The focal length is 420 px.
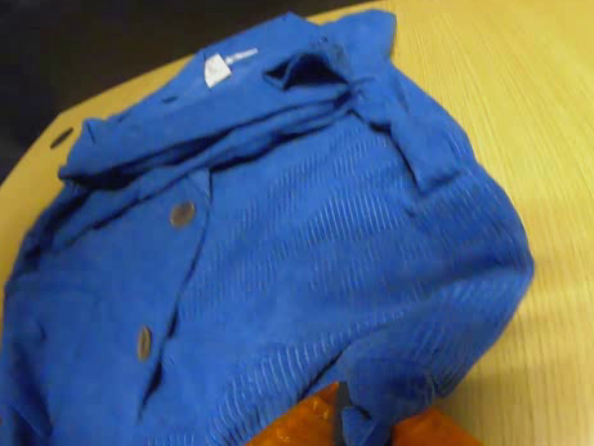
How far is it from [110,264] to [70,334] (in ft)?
0.231

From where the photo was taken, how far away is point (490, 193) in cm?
19.0

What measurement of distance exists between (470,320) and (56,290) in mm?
323

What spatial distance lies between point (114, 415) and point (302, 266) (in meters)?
0.152

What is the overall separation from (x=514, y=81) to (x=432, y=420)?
0.290 meters

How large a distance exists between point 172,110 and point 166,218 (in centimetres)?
22.0

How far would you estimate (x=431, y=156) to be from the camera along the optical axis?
0.751 feet

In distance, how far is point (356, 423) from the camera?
0.373 feet

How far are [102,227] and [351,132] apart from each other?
0.235m

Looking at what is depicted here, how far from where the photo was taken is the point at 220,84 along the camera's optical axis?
1.510ft

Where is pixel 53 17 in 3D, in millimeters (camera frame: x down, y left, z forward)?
(-383, 427, 523)

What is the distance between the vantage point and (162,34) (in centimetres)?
57.1

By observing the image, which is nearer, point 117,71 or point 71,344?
point 71,344

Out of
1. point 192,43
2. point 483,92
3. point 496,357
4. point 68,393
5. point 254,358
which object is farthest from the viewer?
point 192,43

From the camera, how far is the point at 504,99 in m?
0.267

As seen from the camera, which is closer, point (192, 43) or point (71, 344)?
point (71, 344)

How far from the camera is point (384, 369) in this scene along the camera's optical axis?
0.451 ft

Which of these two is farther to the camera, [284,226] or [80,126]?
[80,126]

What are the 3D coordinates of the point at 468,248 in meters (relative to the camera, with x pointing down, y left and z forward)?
(0.014, -0.082, 0.186)

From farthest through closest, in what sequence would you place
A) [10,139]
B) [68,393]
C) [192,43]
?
[10,139]
[192,43]
[68,393]

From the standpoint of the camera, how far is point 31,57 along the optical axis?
59.9cm

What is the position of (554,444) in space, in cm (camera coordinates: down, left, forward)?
(10.3, -10.0, 11.9)

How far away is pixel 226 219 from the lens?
0.281 metres
